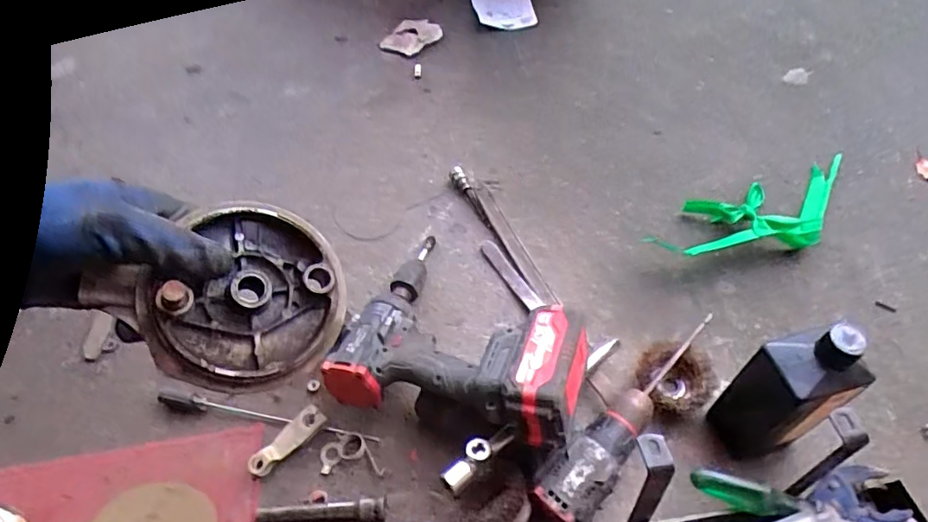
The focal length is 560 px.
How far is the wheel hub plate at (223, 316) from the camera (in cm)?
33.7
